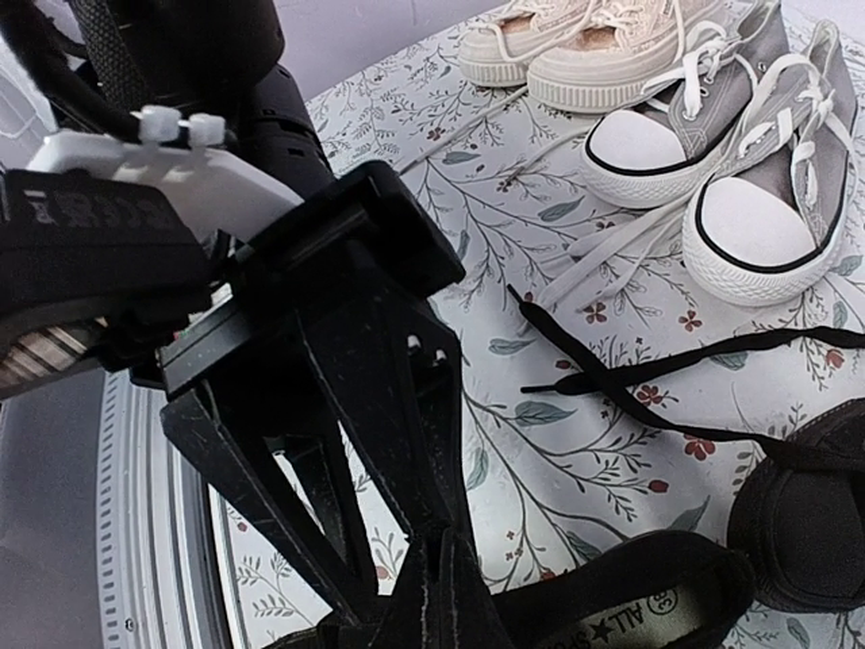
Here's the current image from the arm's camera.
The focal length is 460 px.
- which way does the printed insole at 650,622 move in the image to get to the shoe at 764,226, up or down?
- Up.
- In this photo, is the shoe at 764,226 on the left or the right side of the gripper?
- Right.
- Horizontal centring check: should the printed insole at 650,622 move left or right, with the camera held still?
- Left.
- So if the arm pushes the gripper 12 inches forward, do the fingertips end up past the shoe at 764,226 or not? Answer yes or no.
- Yes.
